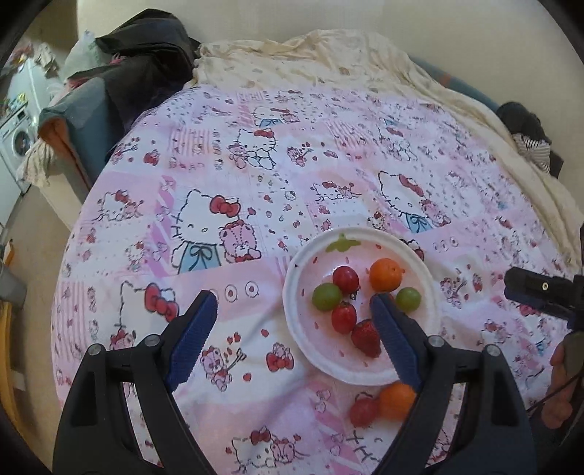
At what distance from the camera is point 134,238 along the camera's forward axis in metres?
0.224

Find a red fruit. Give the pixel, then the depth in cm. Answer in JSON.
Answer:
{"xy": [364, 410], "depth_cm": 15.8}

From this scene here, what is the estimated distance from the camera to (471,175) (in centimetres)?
43.1

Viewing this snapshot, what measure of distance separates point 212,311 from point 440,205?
39.8 cm

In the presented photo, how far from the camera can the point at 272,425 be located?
154mm

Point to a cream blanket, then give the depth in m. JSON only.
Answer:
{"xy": [310, 62], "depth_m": 0.919}

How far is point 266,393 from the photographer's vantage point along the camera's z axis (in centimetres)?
16.9

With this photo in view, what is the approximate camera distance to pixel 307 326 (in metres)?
0.223

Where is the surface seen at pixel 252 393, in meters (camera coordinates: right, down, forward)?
(-0.038, 0.147, 0.167)

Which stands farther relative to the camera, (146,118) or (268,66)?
(268,66)

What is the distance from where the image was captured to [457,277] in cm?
26.1

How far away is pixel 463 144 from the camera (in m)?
0.544

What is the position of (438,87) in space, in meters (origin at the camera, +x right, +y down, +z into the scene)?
(0.696, -0.706, 0.735)

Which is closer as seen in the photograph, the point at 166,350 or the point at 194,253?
the point at 166,350

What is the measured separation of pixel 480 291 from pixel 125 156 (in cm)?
60.5

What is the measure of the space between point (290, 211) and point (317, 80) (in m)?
0.719

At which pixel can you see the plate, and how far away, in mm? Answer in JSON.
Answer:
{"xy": [302, 262], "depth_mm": 255}

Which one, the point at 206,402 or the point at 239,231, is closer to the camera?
the point at 206,402

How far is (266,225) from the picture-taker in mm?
285

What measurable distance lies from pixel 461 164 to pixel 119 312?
0.742 m

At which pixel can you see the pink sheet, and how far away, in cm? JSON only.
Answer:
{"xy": [255, 182], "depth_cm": 33.1}
